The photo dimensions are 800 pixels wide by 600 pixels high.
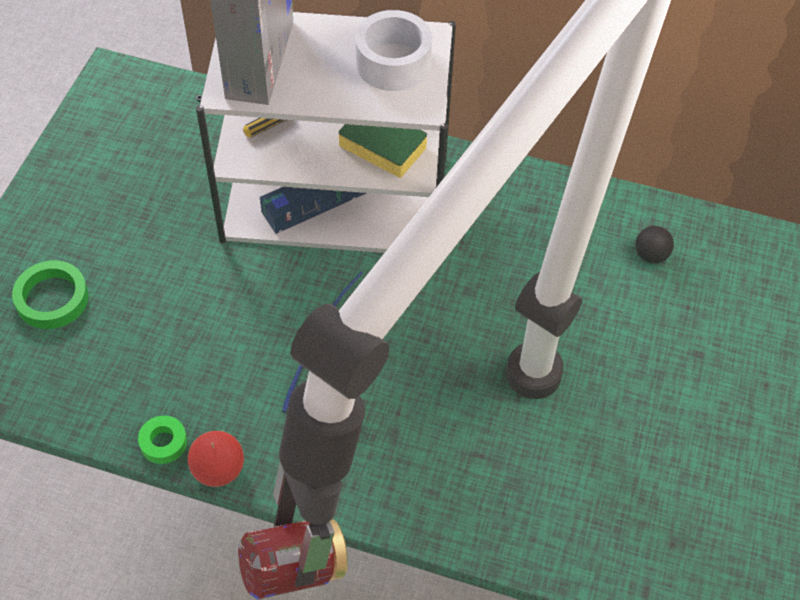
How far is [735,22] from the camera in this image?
2038mm

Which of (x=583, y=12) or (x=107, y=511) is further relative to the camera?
(x=107, y=511)

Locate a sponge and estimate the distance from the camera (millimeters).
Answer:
(384, 145), 1738 millimeters

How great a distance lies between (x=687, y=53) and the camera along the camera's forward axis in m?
2.123

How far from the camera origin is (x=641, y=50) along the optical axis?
1.262 m

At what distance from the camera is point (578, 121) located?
2.339 m

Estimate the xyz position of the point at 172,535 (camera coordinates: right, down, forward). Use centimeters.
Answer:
(-46.8, 48.5, 255.3)

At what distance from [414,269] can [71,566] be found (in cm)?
167.7

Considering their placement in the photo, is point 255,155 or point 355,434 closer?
point 355,434

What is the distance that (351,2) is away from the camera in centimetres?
227.2

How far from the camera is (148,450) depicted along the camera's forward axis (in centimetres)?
165.4

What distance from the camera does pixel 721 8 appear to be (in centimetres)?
202.4

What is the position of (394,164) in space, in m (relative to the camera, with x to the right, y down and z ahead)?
(-0.008, -0.189, 1.729)

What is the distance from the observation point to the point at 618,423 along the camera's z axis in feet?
5.610

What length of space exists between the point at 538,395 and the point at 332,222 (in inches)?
16.49

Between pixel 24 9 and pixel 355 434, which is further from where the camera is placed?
pixel 24 9

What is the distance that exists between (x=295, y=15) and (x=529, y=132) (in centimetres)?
70.0

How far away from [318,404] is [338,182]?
684 millimetres
